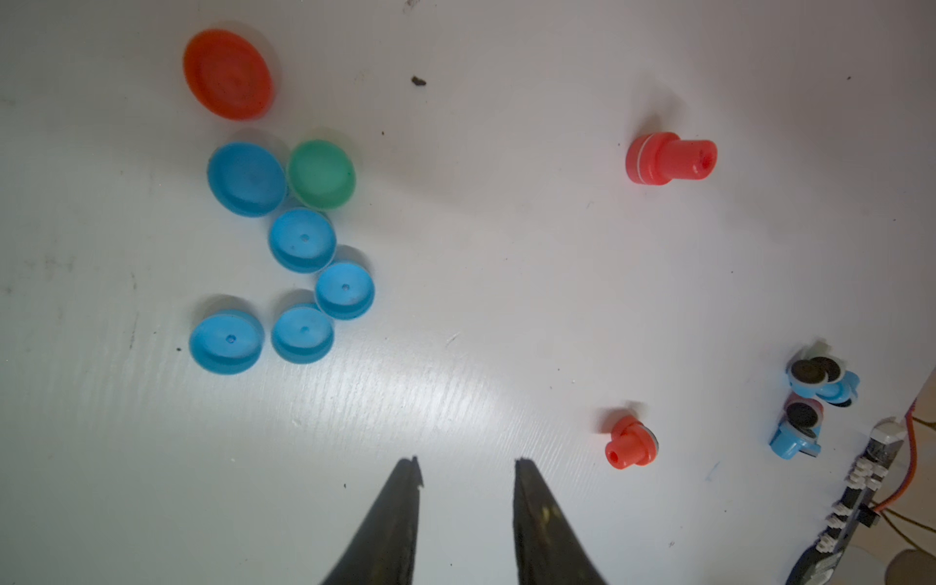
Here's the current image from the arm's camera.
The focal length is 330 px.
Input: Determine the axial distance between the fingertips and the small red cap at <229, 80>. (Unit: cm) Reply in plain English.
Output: Along the gripper's pointing direction, the small red cap at <229, 80> lies ahead of the fingertips by 7.6cm.
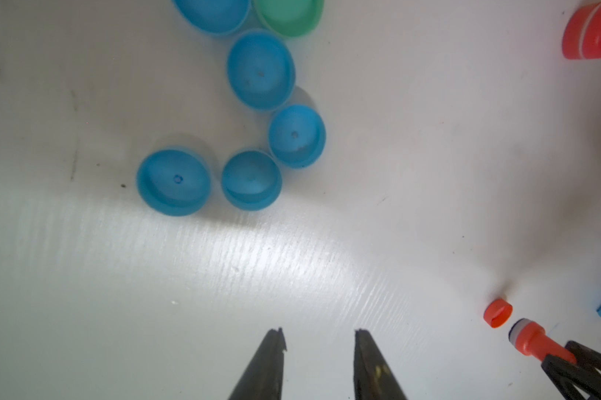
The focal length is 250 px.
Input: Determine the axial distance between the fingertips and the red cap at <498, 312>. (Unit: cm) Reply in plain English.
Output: Along the gripper's pointing direction, the red cap at <498, 312> lies ahead of the fingertips by 9.4cm.
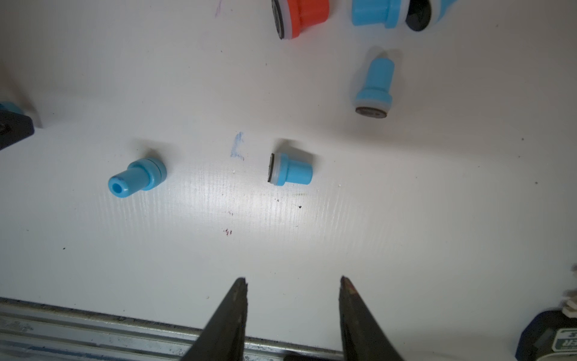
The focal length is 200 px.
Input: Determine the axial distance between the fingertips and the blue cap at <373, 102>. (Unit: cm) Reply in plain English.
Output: Along the gripper's pointing direction, the blue cap at <373, 102> lies ahead of the fingertips by 8.7cm.
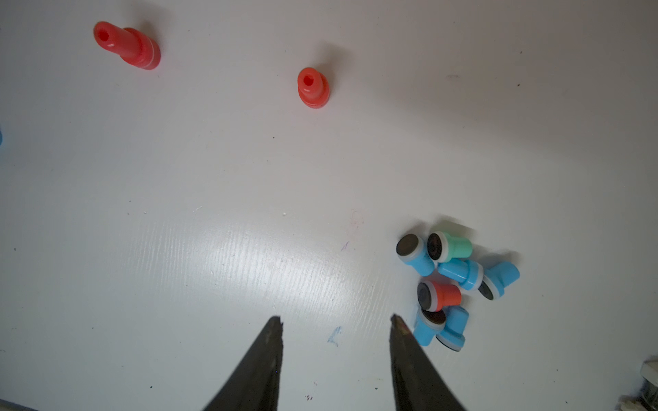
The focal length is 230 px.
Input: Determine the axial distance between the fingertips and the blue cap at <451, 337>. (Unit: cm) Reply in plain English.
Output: Along the gripper's pointing direction, the blue cap at <451, 337> lies ahead of the fingertips by 8.2cm.
